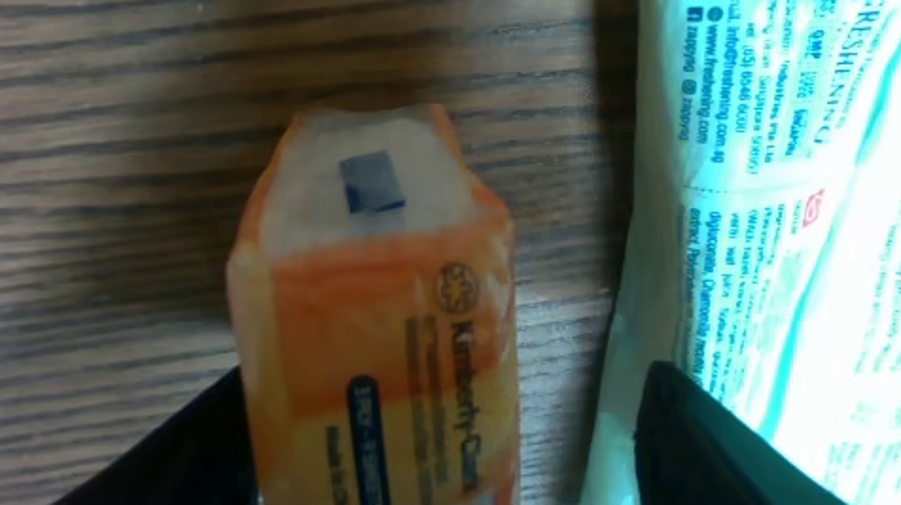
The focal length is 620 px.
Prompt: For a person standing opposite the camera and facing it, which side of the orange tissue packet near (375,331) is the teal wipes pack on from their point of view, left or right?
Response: left

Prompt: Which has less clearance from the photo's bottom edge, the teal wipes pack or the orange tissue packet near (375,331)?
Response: the orange tissue packet

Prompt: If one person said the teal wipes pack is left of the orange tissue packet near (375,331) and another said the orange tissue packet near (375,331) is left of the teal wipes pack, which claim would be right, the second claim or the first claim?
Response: the second claim

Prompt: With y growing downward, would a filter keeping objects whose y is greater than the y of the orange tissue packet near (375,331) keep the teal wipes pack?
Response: no

